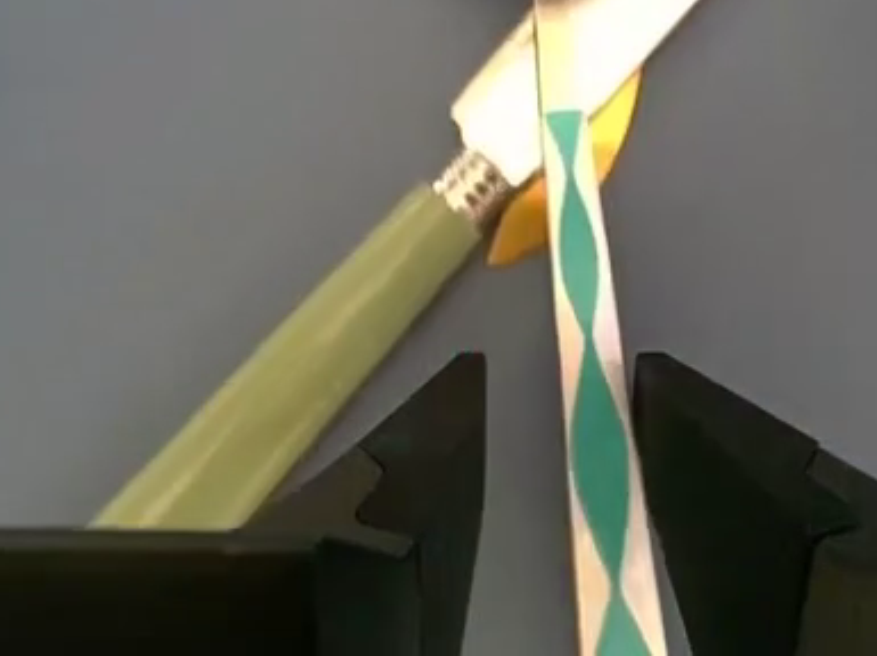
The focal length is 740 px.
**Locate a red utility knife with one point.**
I don't see any red utility knife in this image.

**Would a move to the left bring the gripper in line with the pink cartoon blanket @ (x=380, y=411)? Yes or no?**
This photo doesn't show any pink cartoon blanket.

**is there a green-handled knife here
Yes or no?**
Yes.

